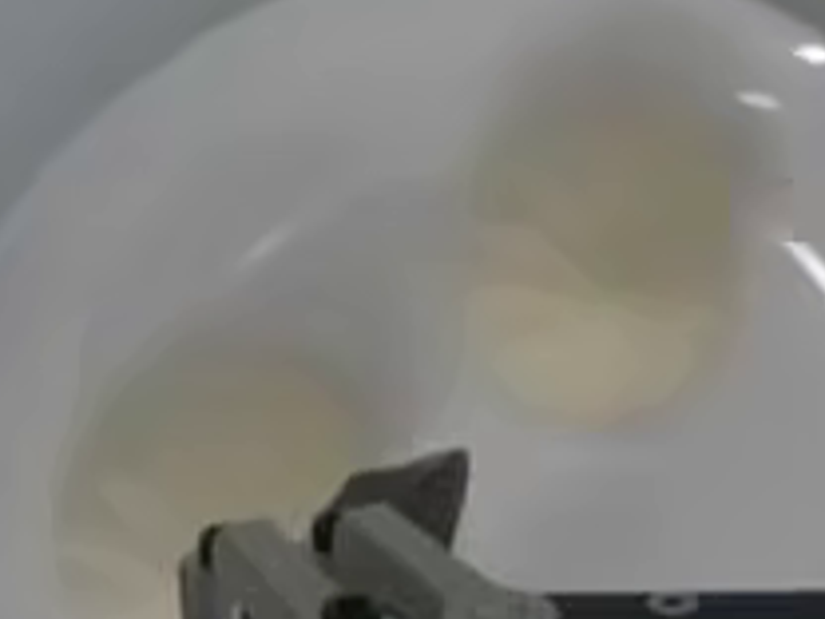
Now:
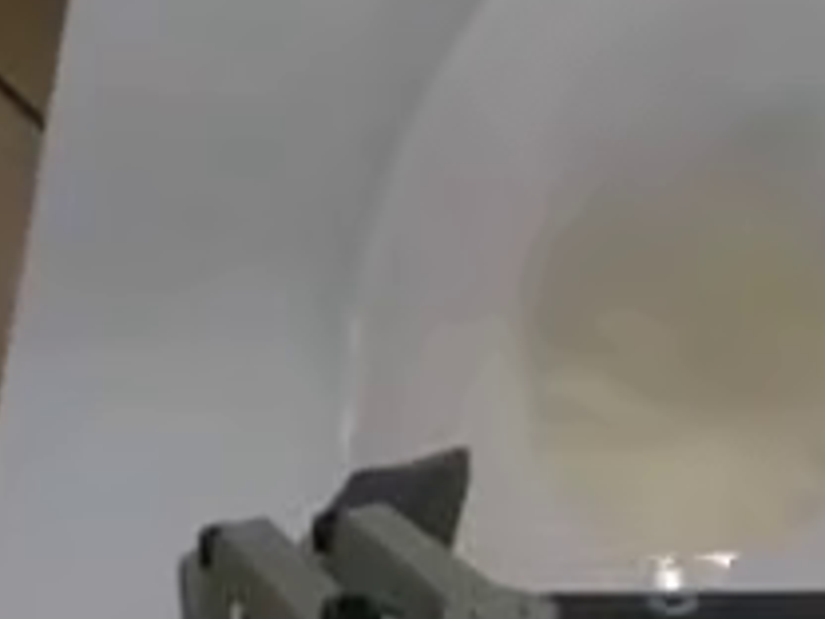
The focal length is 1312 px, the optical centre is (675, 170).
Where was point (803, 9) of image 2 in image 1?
[347, 197]
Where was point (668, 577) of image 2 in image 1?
out of view
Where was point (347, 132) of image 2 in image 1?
out of view
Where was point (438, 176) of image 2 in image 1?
out of view
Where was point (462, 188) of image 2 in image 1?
[12, 354]
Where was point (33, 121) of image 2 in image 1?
out of view
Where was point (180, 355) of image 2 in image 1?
out of view
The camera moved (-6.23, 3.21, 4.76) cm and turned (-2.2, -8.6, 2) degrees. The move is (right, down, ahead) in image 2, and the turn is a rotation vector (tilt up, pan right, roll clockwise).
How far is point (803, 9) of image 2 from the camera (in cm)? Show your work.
Match in image 1: (347, 197)
Lens distortion: small
Corrected for the turn = (347, 197) rotated by (2.2, 8.6, -2) degrees = (550, 154)
Parallax in x = 550 - 803 = -253 px
Pixels from centre = 550 - 675 = -125 px
Depth = (focal length * move right - pixels from centre * move ahead) / parallax = (1312 * (-6.23) - (-125) * 4.76) / (-253) = (-8173.76 - (-595)) / (-253) = -7578.76 / (-253) = 30.0 cm
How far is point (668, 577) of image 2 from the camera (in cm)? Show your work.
Match in image 1: out of view, so can't triangulate
Estimated depth ≈ 30.4 cm
